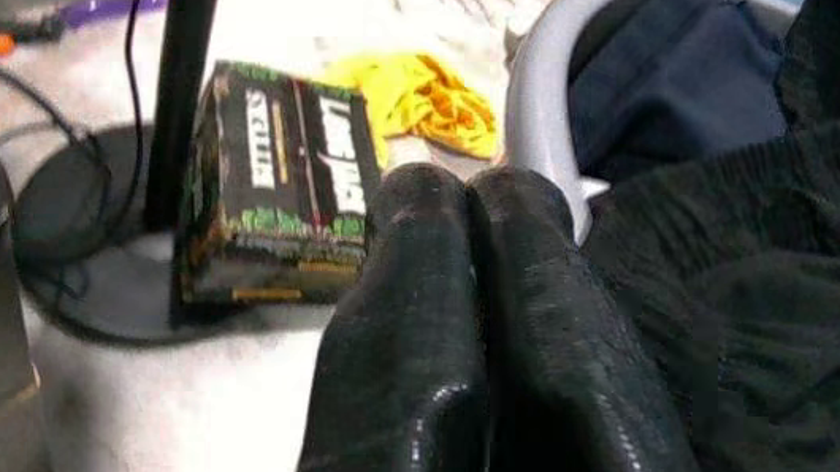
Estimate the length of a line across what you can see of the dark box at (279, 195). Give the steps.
True size ≈ 27.9 cm
Endpoints: (260, 302), (300, 81)
Size in pixels = √((300 − 260)² + (302 − 81)²) = 225 px
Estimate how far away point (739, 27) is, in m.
0.301
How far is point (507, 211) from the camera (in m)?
0.076
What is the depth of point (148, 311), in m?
0.720
